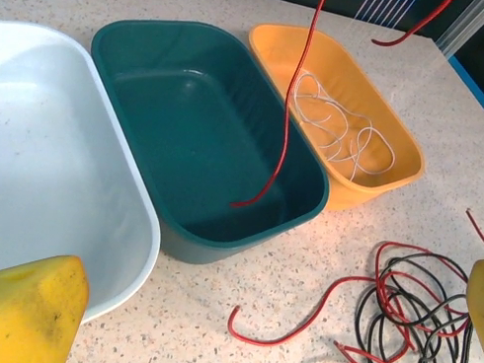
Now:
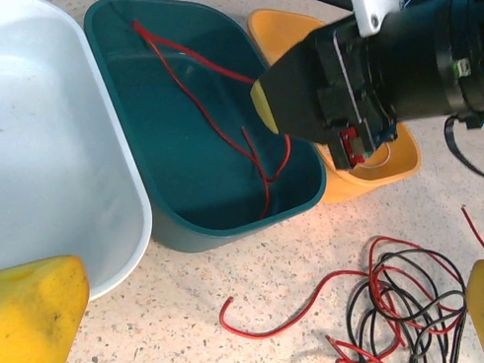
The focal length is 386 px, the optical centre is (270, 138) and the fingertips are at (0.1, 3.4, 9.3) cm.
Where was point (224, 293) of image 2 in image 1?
[233, 303]
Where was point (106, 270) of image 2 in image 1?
[119, 284]
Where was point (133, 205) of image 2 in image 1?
[142, 220]
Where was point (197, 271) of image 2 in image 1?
[206, 282]
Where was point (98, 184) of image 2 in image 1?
[110, 203]
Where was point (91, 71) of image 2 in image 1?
[98, 92]
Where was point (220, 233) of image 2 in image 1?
[227, 244]
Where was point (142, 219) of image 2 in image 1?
[151, 232]
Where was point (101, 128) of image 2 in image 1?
[110, 147]
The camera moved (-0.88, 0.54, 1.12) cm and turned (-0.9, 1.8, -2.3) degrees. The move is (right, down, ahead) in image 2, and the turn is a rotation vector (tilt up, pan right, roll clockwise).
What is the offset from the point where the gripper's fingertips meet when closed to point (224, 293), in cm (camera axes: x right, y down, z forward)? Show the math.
In image 1: (233, 303)
Lens distortion: small
Corrected for the turn = (233, 303) rotated by (0.9, -1.8, 2.3) degrees = (215, 295)
Shift in x = 215 - 224 = -9 px, too small to triangulate
Depth: about 30.3 cm
Right of the camera: about -3.7 cm
Down from the camera: about 12.3 cm
From the fingertips = (right, down, depth) - fingertips = (-3.7, 12.3, 30.3) - (0.1, 3.4, 9.3) = (-3.8, 8.9, 21.0) cm
Between the fingers? no
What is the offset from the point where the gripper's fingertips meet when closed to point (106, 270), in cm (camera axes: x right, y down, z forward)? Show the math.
In image 1: (119, 284)
Lens distortion: small
Corrected for the turn = (119, 284) rotated by (0.9, -1.8, 2.3) degrees = (100, 273)
Shift in x = 100 - 106 = -6 px, too small to triangulate
Depth: about 24.9 cm
Right of the camera = (x - centre x) * depth / focal length = (106 - 270) * 24.9 / 386 = -10.6 cm
Down from the camera = (y - centre y) * depth / focal length = (270 - 138) * 24.9 / 386 = 8.5 cm
From the fingertips = (right, down, depth) - fingertips = (-10.6, 8.5, 24.9) - (0.1, 3.4, 9.3) = (-10.7, 5.1, 15.6) cm
Between the fingers? no
